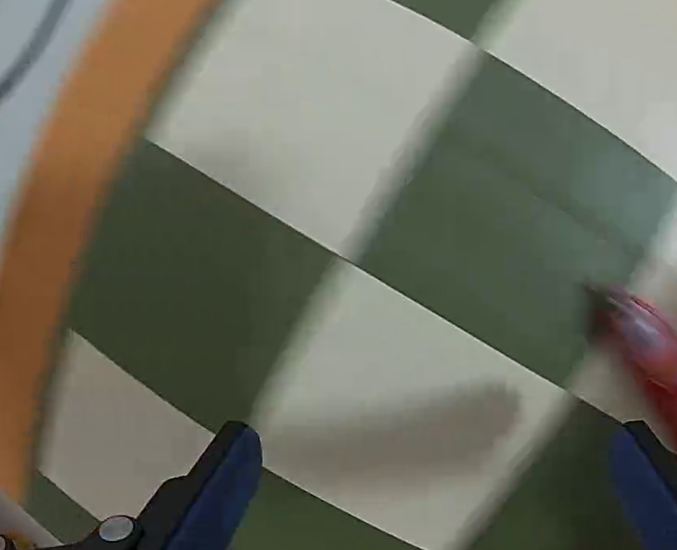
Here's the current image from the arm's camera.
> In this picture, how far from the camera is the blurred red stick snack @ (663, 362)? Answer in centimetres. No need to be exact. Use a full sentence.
The distance between the lens and the blurred red stick snack @ (663, 362) is 12 centimetres.
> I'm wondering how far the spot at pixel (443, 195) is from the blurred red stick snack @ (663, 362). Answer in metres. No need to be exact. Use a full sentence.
The straight-line distance between the blurred red stick snack @ (663, 362) and the spot at pixel (443, 195) is 0.08 metres.
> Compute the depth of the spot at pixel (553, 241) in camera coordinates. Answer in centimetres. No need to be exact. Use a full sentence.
Along the camera's viewing axis, the spot at pixel (553, 241) is 13 centimetres out.
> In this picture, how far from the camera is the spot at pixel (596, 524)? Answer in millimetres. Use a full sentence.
In camera coordinates, the spot at pixel (596, 524) has a depth of 139 millimetres.
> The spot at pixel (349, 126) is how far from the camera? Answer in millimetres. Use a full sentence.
From the lens, the spot at pixel (349, 126) is about 139 millimetres away.
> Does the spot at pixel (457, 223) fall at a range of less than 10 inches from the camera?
Yes
